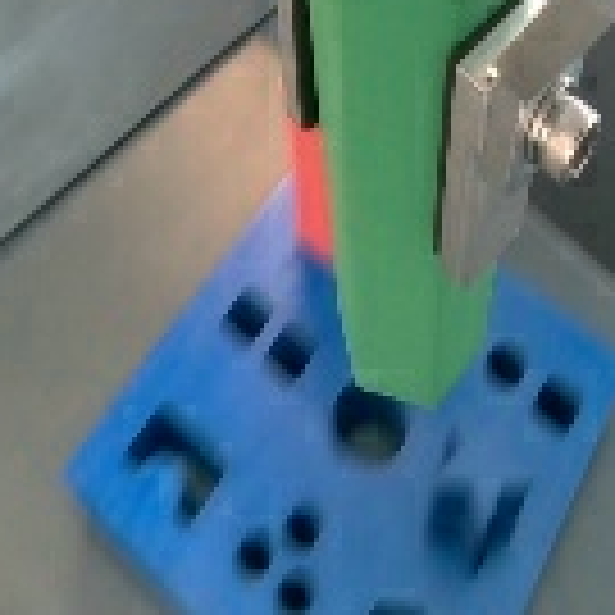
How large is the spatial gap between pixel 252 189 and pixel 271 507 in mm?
214

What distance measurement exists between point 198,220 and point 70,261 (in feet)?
0.298

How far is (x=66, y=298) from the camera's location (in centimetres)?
50.2

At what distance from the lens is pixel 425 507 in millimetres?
371

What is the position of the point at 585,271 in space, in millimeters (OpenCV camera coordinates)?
(195, -19, 485)

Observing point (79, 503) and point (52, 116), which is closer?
point (79, 503)

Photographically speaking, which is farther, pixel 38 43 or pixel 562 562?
pixel 38 43

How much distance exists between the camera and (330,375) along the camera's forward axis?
0.406 m

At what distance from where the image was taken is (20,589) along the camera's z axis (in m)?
0.419

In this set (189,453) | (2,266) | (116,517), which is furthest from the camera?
(2,266)

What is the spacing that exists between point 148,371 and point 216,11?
0.899 feet

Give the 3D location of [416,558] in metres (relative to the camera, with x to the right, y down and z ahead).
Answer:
(0.056, 0.096, 0.360)

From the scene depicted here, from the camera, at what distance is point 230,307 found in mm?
432

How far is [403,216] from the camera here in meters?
0.140

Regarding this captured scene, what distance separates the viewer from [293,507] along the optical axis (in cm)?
37.6

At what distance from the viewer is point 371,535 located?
367 millimetres

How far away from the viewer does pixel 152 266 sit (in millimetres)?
508

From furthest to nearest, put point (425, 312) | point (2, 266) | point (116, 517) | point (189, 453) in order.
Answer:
point (2, 266) → point (189, 453) → point (116, 517) → point (425, 312)

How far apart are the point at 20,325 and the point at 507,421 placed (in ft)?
1.063

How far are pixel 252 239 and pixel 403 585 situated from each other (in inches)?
7.30

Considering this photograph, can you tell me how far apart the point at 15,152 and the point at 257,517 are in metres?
0.288

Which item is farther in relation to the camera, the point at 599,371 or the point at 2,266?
the point at 2,266

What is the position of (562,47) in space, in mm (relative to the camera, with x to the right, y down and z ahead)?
(38, -29, 103)
